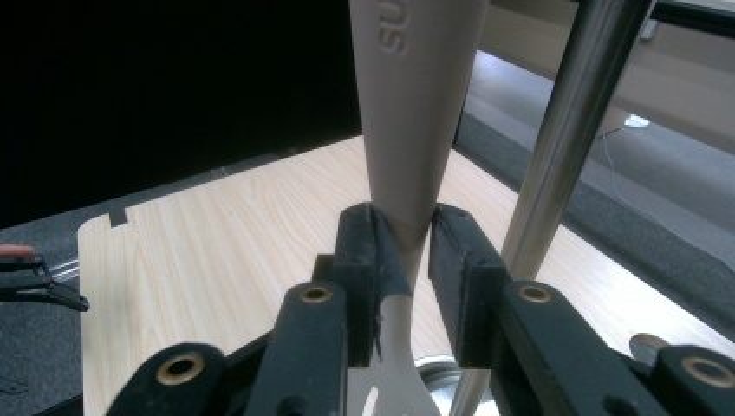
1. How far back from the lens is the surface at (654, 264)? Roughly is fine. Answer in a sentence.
Measured from the camera, the surface at (654, 264) is 146 centimetres away.
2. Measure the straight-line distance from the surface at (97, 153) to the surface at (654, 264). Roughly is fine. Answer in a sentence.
The Euclidean distance from the surface at (97, 153) to the surface at (654, 264) measures 187 centimetres.
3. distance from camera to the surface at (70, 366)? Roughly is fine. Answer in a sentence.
The surface at (70, 366) sits 100 centimetres from the camera.
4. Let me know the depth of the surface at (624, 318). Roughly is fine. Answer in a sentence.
The range from the camera to the surface at (624, 318) is 43 centimetres.
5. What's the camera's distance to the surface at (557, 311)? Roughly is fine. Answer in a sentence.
In camera coordinates, the surface at (557, 311) has a depth of 6 centimetres.
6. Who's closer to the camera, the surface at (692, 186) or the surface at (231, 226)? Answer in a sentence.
For the surface at (692, 186) versus the surface at (231, 226), closer to the camera is the surface at (231, 226).
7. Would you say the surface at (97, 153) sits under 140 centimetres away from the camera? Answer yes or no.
Yes
